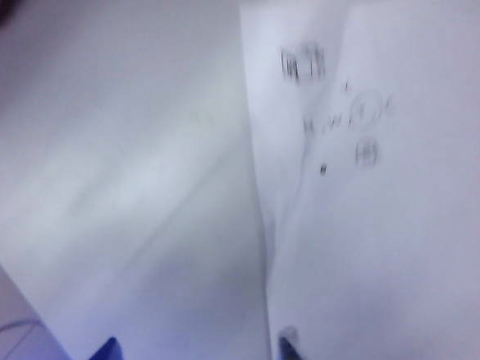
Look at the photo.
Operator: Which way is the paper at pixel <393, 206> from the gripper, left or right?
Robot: right
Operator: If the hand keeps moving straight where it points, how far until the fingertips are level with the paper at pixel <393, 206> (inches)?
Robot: 3.6
